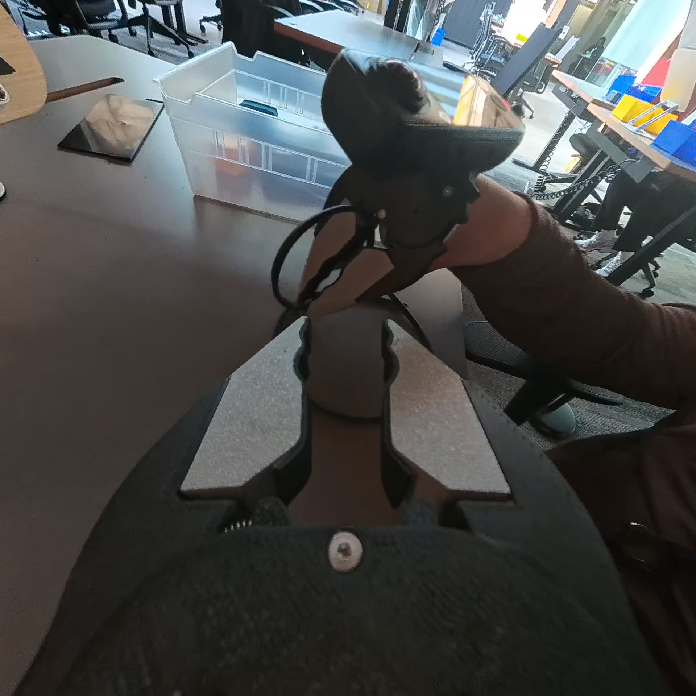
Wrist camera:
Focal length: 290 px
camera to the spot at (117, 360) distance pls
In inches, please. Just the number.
8.1
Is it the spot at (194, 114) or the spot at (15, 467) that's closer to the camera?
spot at (15, 467)
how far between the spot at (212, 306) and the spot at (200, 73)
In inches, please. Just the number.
10.8
